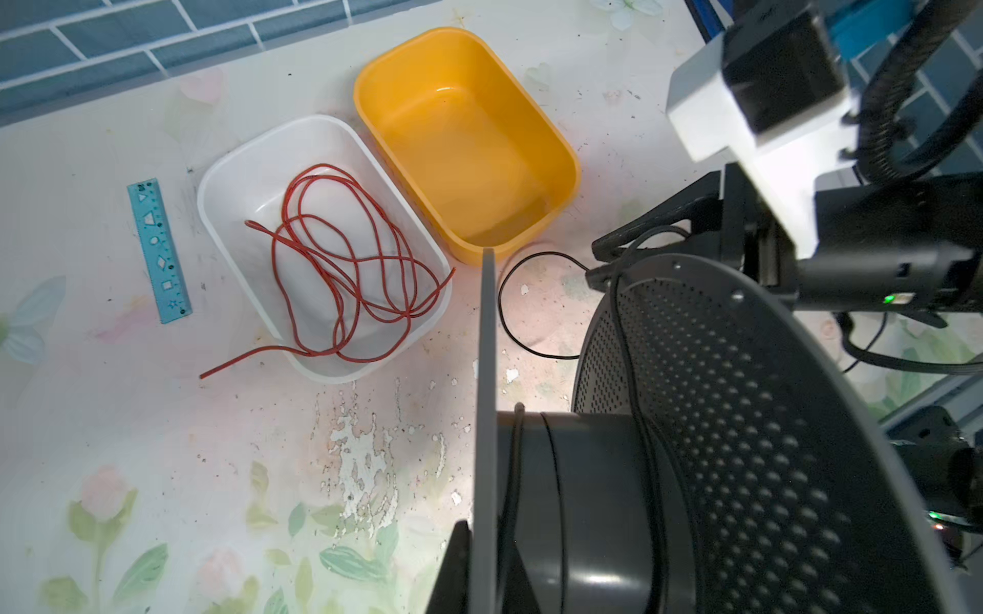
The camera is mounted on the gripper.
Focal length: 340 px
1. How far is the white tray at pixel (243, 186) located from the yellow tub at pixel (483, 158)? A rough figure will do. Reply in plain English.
Close to 27 centimetres.
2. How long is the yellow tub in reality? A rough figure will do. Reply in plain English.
Around 25 centimetres long.
